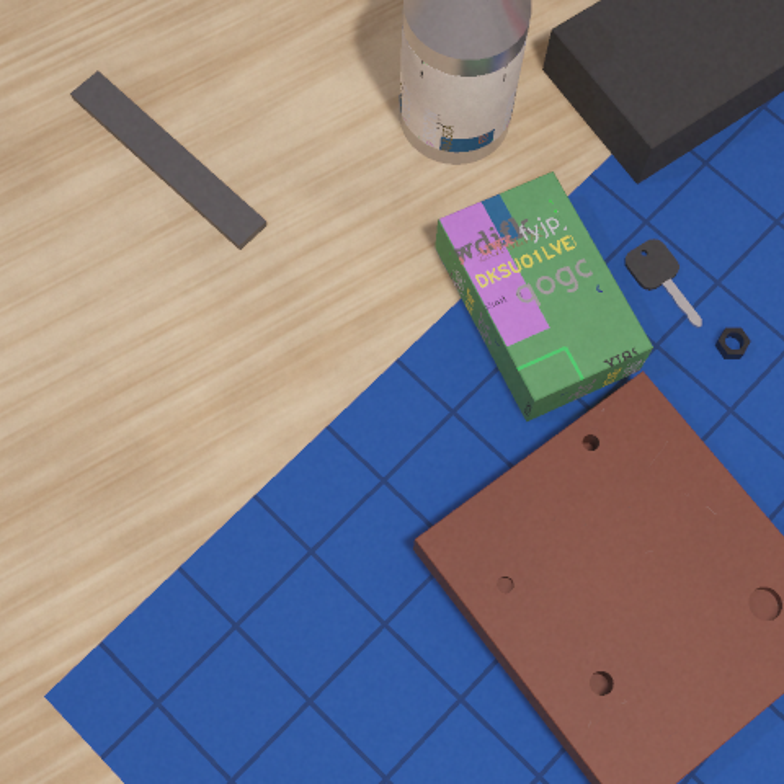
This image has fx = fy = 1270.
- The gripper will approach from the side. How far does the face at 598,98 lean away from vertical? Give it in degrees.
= 1
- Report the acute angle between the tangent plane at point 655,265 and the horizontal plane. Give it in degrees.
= 0
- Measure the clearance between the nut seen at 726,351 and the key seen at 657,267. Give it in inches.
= 0.5
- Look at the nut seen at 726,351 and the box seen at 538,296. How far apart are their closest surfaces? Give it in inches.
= 1.8
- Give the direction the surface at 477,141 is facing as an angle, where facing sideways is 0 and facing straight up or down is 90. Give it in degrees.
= 0
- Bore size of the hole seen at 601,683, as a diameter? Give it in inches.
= 0.5
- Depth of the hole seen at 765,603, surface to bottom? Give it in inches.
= 0.3
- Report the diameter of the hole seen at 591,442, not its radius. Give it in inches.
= 0.4
